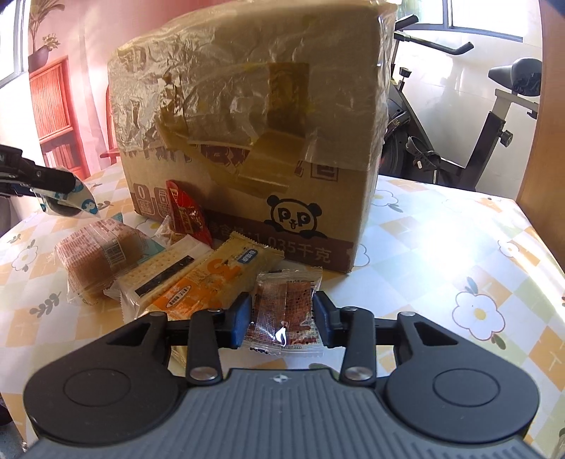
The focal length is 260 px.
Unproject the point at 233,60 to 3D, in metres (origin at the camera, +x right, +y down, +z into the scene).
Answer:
(-0.034, -0.125, 0.159)

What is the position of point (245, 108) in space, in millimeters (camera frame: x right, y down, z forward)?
(-26, -92, 178)

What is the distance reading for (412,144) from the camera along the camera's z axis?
751mm

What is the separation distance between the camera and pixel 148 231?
29.6 cm

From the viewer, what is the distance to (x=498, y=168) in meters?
0.808

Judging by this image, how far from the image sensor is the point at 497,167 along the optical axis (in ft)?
2.671

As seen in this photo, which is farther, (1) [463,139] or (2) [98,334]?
(1) [463,139]

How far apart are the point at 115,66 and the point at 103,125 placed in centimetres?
76.5

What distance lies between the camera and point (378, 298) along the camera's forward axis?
19.9 centimetres

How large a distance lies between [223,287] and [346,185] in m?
0.113

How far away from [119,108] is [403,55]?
4.839 feet

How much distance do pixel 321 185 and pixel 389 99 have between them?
3.635ft

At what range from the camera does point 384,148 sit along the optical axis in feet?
3.722

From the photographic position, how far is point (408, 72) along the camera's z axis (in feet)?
2.813

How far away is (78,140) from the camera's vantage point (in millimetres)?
736

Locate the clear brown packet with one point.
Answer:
[288,310]

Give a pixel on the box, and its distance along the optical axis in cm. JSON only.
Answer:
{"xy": [247, 141], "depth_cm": 19.3}

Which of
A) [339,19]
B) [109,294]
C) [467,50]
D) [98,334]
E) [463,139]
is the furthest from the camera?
[463,139]

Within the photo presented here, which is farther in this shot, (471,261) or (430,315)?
(471,261)
